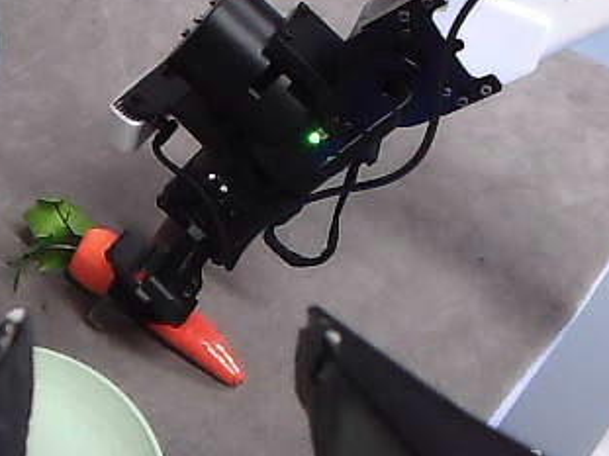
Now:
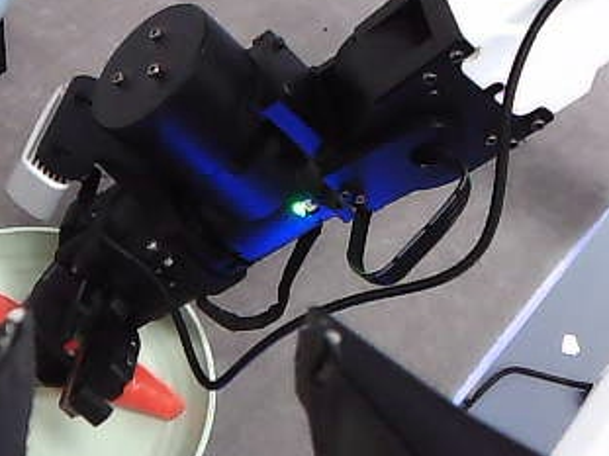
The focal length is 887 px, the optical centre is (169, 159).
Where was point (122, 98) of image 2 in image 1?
moved
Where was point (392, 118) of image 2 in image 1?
moved
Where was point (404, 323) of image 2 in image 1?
hidden
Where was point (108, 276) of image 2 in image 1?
moved
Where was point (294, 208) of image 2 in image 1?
moved
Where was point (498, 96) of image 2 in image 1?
moved
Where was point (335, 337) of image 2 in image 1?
on the gripper
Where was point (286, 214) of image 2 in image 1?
moved
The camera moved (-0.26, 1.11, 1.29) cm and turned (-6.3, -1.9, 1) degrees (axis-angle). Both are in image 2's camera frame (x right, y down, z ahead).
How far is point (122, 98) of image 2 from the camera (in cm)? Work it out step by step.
Match in image 1: it moved, so can't triangulate
Estimated depth ~ 35.0 cm
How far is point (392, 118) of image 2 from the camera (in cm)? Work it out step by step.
Match in image 1: it moved, so can't triangulate
Estimated depth ~ 34.2 cm
